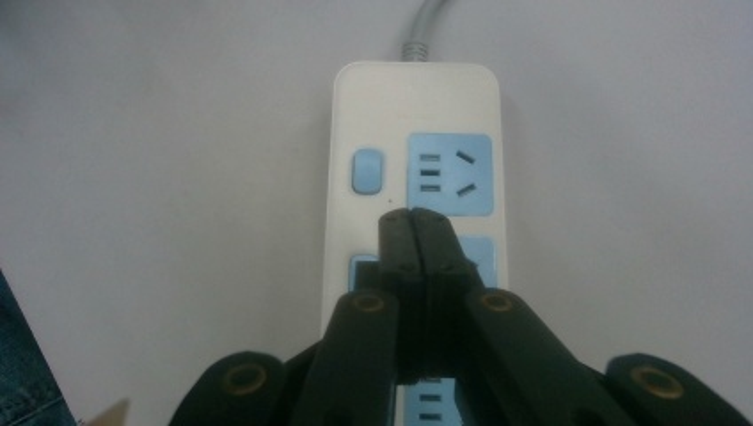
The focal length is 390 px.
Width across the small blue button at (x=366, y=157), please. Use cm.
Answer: Edge to edge, the small blue button at (x=366, y=157) spans 1.2 centimetres.
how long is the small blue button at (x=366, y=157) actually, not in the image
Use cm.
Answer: In the real world, the longest dimension of the small blue button at (x=366, y=157) is about 1.8 centimetres.
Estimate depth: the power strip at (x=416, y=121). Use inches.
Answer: From where the picture was taken, the power strip at (x=416, y=121) is about 6.3 inches away.
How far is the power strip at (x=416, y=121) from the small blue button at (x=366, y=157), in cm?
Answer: From the power strip at (x=416, y=121) to the small blue button at (x=366, y=157) it is 2.6 centimetres.
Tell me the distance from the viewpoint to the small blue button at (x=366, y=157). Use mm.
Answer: From the viewpoint of this photo, the small blue button at (x=366, y=157) is 156 millimetres away.
